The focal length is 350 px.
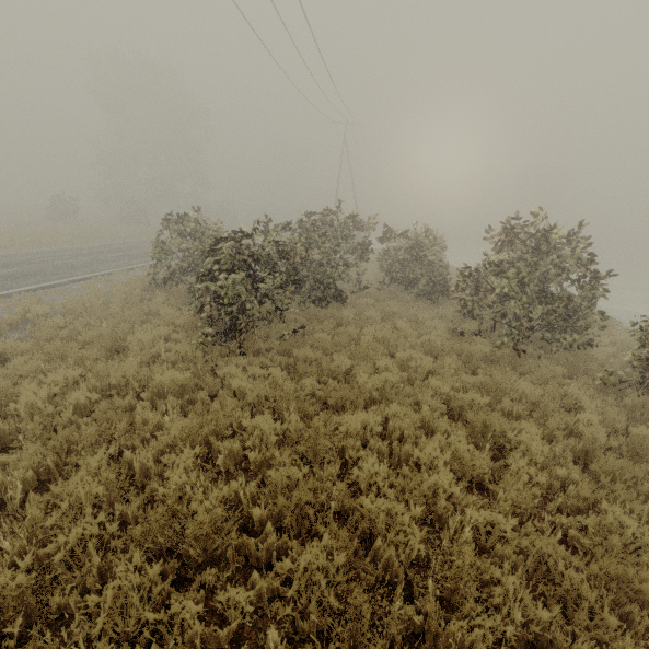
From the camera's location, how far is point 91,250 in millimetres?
19623

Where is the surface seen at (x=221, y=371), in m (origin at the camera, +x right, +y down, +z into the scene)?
(-2.22, 1.01, 7.48)

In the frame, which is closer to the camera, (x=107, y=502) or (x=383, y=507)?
(x=383, y=507)

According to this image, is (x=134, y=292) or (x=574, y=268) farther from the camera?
(x=134, y=292)

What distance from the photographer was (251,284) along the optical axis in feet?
27.4

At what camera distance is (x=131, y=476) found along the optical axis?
4727mm

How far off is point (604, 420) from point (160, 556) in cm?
758

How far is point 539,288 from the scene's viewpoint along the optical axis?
31.3 ft

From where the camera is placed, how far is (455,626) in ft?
9.85

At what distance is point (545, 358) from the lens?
983 cm

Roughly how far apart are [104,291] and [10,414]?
289 inches

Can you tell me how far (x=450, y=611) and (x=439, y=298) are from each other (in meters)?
12.2

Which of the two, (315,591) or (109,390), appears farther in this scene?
(109,390)

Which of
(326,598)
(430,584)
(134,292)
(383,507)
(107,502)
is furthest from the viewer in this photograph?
(134,292)

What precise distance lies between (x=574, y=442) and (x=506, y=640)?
363cm

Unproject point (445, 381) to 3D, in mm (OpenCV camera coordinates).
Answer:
(2615, 1228, 7647)

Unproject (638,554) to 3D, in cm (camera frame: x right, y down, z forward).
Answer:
(374, 274, 431)

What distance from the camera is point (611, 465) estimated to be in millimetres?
4910

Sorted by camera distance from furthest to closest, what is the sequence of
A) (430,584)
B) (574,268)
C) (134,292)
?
(134,292) > (574,268) > (430,584)

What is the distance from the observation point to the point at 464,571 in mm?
3361
